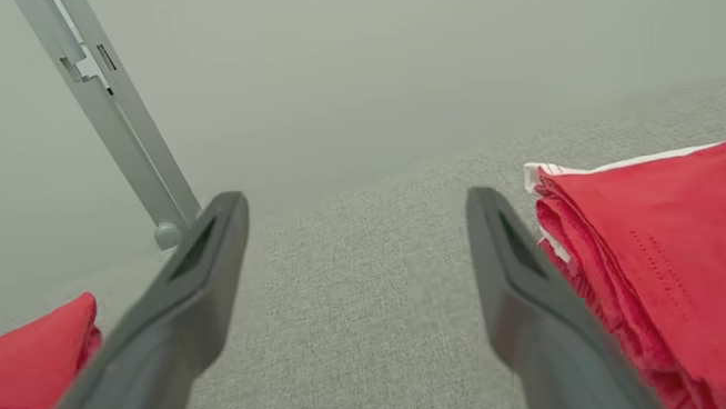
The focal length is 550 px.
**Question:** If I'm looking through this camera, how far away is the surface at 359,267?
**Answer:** About 33.8 cm.

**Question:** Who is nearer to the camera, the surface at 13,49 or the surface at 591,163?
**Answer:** Should be the surface at 591,163.

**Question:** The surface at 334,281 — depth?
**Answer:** About 33.3 cm from the camera.

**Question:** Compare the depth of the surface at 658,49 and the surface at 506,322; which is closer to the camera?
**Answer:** The surface at 506,322.

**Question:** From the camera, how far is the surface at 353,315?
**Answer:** The depth is 30.4 cm.

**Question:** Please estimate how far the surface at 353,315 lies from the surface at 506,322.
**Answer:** Roughly 22.0 cm.

